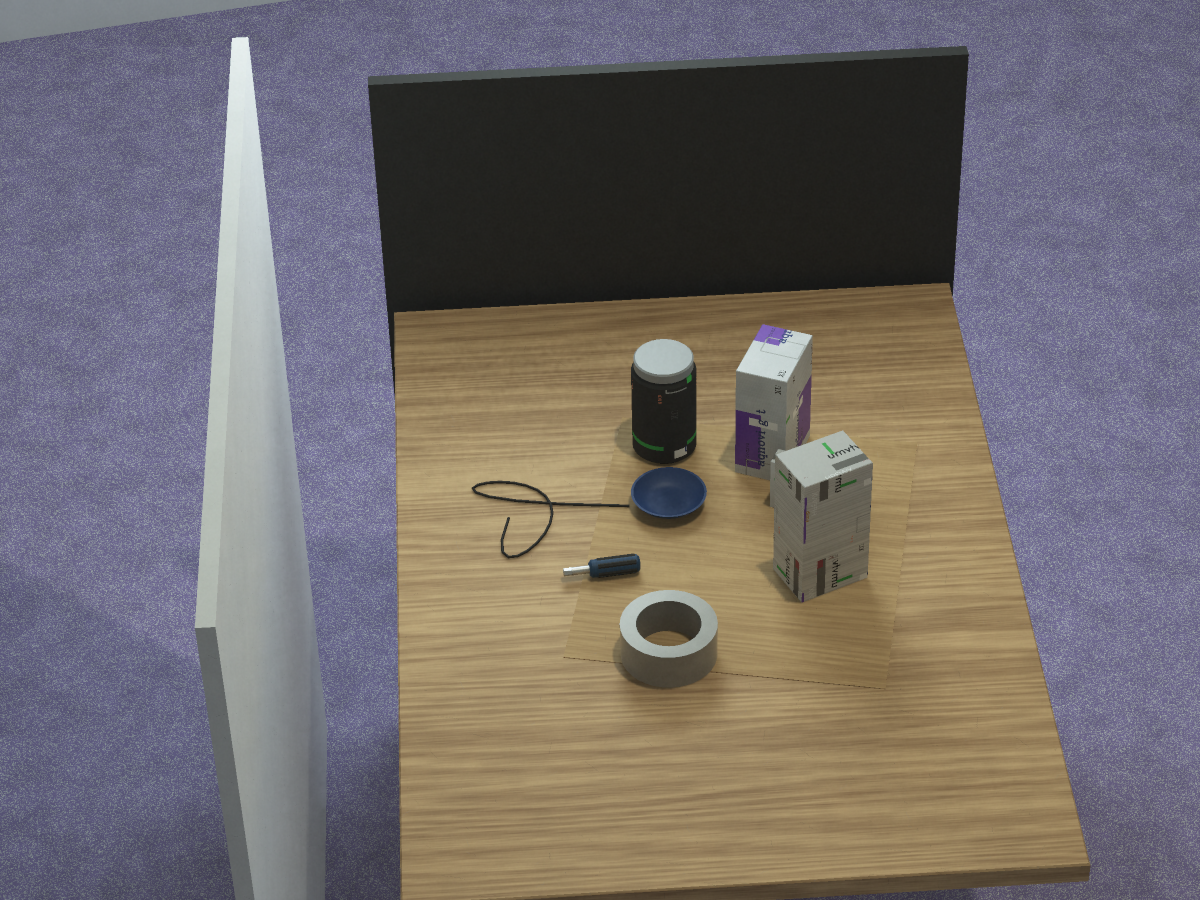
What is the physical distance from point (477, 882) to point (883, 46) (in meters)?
3.048

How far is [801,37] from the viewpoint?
19.654 feet

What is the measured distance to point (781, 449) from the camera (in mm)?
3724

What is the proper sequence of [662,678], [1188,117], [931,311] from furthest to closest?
[1188,117]
[931,311]
[662,678]

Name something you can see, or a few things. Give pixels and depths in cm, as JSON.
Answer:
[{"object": "screwdriver", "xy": [607, 566], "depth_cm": 362.0}]

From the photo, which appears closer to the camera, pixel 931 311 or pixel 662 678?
pixel 662 678

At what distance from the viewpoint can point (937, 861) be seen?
3280mm

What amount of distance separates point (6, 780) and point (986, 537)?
1.624 m

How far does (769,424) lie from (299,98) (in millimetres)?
2389

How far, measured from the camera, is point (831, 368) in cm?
393.2

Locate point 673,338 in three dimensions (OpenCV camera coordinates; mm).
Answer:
(97, -147, 3987)

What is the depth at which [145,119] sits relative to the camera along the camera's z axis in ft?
19.099

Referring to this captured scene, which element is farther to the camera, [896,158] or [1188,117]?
[1188,117]

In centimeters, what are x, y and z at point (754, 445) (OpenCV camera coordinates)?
(19.1, -0.6, 373.6)

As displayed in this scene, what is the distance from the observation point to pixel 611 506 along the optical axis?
12.241 ft

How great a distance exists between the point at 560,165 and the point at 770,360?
0.443 metres

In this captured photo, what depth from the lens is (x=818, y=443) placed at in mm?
3535

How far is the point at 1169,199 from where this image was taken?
18.201 feet
